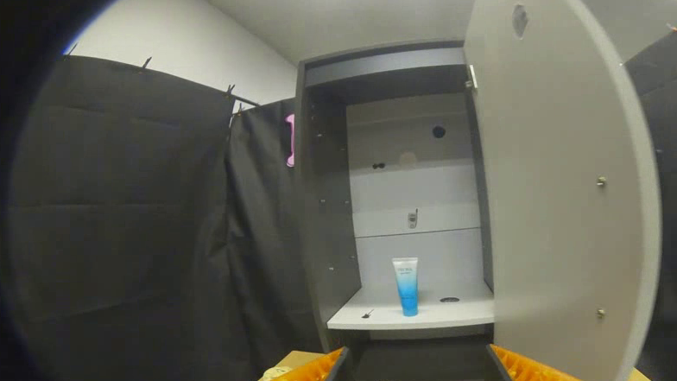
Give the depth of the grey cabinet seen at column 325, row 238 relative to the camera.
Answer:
22.9 inches.
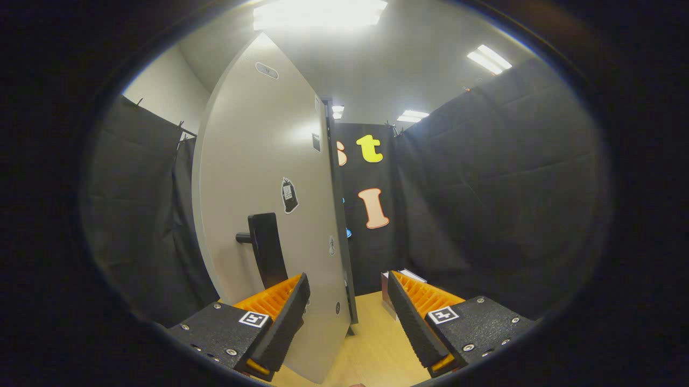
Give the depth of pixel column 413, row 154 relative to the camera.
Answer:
46.5 inches.
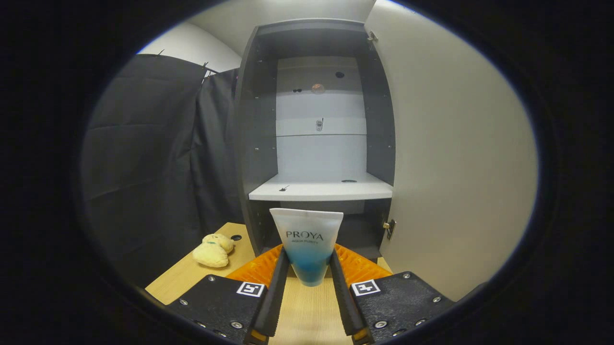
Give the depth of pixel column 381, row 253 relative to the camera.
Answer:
12.9 inches.
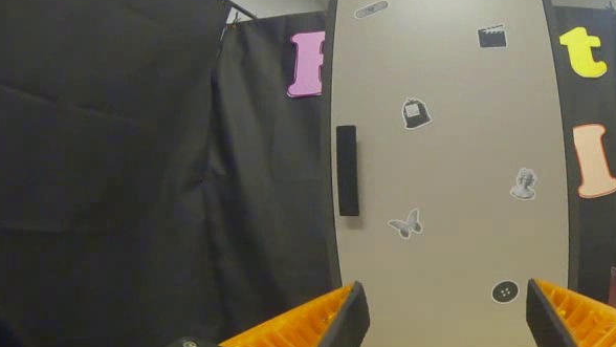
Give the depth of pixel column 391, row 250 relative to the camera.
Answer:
18.5 inches.
